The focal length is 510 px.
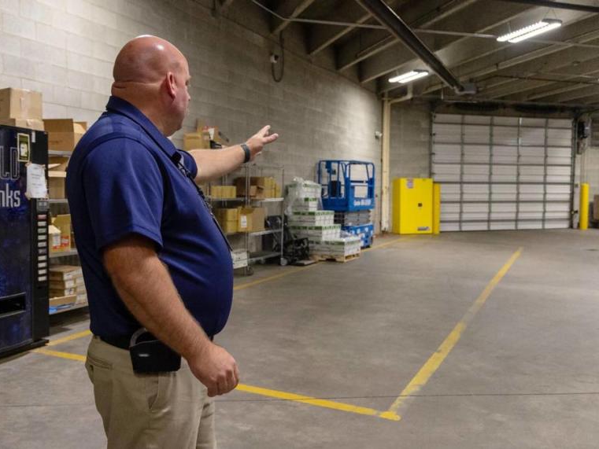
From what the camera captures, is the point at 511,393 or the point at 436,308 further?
the point at 436,308

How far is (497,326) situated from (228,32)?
7513 mm

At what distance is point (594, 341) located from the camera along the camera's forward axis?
5297mm

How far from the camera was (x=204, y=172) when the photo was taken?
7.56 feet

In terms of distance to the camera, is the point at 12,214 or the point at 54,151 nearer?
the point at 12,214

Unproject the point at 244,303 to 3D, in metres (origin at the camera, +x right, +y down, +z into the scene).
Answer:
(-0.78, 1.11, 7.20)

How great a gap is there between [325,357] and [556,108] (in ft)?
63.3

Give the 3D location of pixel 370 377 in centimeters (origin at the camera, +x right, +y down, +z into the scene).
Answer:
(61, 131, 430)

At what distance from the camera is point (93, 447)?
317 centimetres

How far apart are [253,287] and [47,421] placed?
493cm

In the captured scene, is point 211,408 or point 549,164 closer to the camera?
point 211,408

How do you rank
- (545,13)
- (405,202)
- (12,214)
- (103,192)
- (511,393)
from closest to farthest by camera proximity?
1. (103,192)
2. (511,393)
3. (12,214)
4. (545,13)
5. (405,202)

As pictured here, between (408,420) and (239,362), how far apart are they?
5.89ft

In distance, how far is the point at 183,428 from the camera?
61.2 inches

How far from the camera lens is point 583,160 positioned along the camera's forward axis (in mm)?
20265

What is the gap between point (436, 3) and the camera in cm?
1031

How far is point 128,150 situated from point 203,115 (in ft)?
27.2

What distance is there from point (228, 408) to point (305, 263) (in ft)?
23.1

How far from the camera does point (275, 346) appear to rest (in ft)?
17.1

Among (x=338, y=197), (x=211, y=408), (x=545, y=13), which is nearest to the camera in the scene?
(x=211, y=408)

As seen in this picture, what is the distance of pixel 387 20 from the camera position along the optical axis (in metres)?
9.06

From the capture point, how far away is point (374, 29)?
12.7m

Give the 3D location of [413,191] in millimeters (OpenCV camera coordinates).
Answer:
(3994, -1154, 17527)
